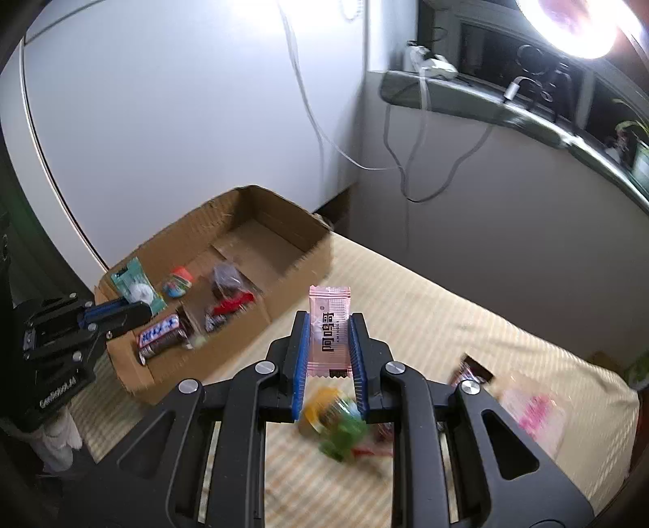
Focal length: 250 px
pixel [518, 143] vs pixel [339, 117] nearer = Pixel [518, 143]
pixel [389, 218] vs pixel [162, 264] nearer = Pixel [162, 264]
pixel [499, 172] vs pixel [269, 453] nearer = Pixel [269, 453]
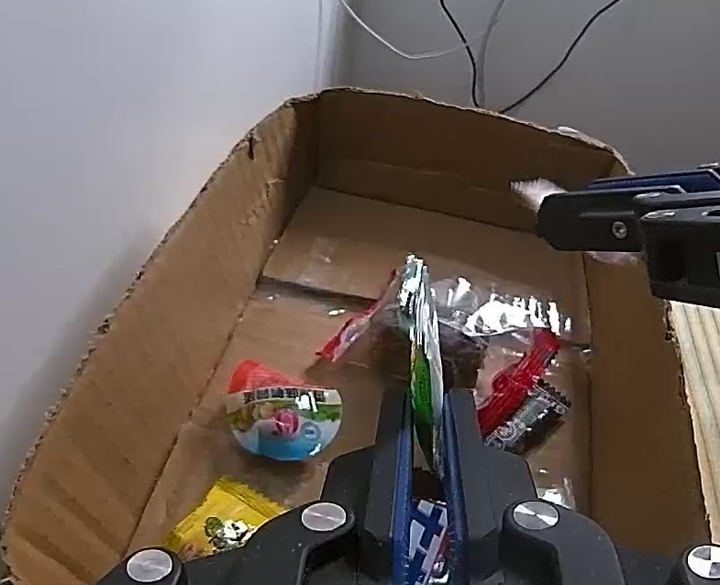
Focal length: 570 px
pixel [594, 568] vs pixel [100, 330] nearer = Pixel [594, 568]
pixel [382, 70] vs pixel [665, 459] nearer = Pixel [665, 459]
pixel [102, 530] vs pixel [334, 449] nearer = Pixel [102, 530]
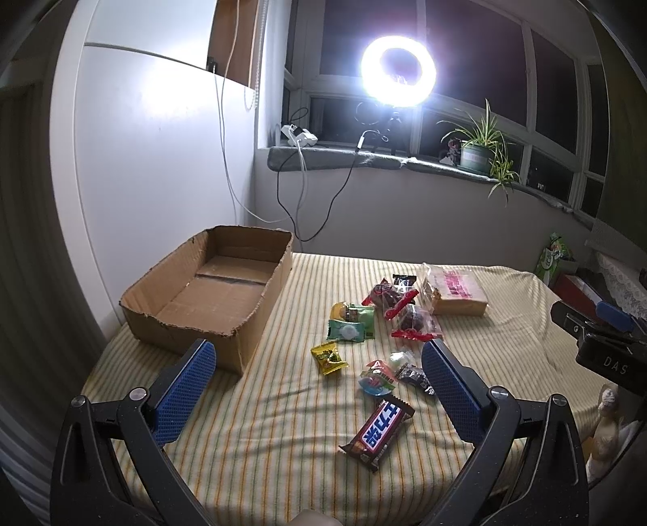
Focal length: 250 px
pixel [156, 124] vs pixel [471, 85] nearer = Pixel [156, 124]
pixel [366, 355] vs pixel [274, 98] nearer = Pixel [366, 355]
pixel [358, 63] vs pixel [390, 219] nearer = Pixel [390, 219]
